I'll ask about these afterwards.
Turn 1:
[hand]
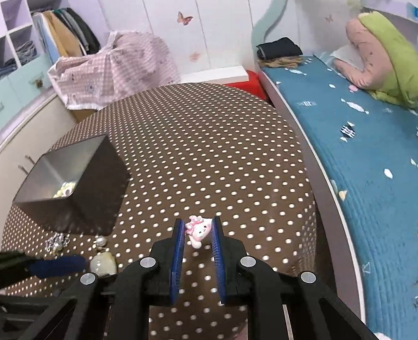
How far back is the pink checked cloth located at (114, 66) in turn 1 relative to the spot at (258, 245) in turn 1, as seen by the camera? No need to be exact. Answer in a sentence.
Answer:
My estimate is 649 millimeters.
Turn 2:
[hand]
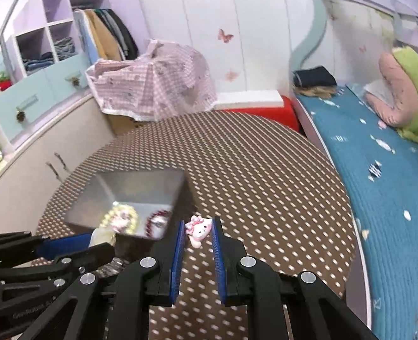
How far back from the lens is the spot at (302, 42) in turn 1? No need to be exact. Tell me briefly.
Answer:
Looks like 1271 millimeters.
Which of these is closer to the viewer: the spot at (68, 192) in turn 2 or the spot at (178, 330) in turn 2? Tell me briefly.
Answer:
The spot at (178, 330) in turn 2, it seems.
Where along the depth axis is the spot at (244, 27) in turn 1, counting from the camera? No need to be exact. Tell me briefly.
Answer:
1254 millimeters.
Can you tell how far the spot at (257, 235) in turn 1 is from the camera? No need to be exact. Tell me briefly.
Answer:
155 millimeters, roughly.
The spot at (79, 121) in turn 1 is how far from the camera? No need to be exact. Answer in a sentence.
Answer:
It's 1044 millimeters away.
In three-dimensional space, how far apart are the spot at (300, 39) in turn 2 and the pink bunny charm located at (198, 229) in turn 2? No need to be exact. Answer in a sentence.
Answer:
I get 1705 millimeters.
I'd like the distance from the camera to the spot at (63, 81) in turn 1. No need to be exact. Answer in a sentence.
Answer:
I'd estimate 828 millimeters.
